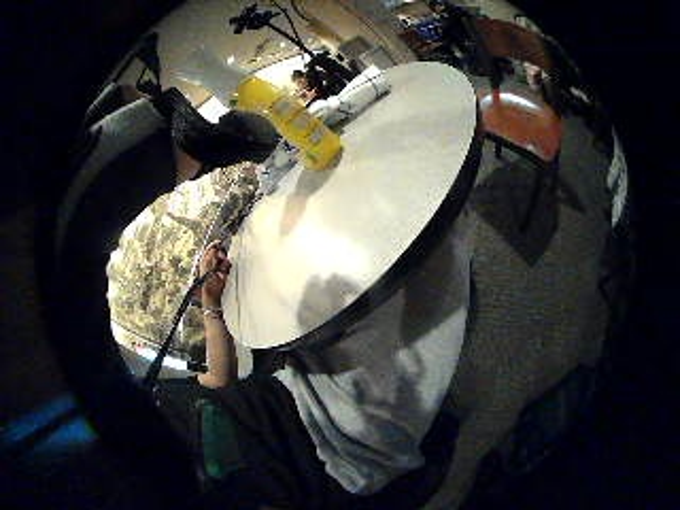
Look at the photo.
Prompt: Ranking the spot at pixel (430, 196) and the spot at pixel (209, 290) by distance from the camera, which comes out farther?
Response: spot at pixel (209, 290)

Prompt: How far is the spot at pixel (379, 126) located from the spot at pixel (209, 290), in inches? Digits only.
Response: 18.4

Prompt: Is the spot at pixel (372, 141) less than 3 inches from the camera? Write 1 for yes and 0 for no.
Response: 0

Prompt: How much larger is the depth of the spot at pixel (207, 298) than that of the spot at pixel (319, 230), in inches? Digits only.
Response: 6.5

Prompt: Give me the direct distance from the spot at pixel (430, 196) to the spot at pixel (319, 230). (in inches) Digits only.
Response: 3.5

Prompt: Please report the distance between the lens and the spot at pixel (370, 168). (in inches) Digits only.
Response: 4.8

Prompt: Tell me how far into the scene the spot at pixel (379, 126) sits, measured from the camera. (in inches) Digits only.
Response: 5.8

